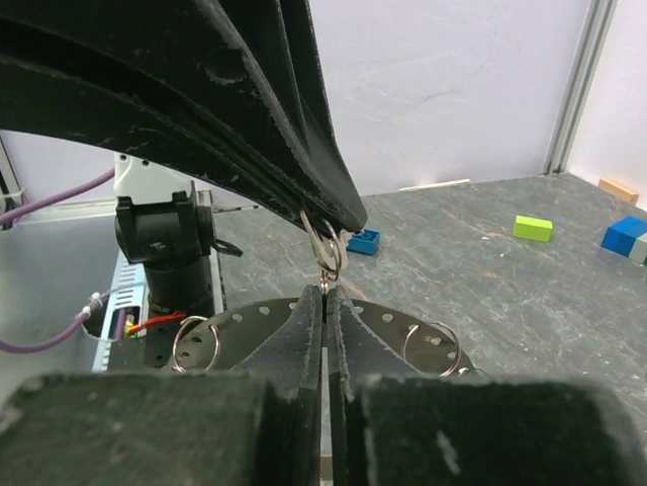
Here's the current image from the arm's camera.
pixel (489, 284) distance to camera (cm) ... 54.4
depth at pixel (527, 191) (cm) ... 78.8
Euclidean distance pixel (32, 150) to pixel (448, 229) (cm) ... 63.7
